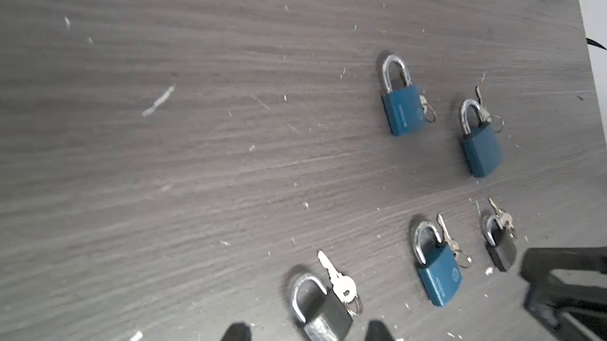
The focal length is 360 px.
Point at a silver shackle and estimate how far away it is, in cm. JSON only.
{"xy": [392, 59], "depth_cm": 31.0}
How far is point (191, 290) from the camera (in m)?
0.201
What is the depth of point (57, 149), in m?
0.175
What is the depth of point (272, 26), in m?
0.254
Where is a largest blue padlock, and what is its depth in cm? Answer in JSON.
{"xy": [481, 148], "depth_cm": 35.2}
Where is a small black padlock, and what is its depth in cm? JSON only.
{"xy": [328, 326], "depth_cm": 23.5}
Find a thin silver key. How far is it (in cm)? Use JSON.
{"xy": [342, 282], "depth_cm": 25.6}
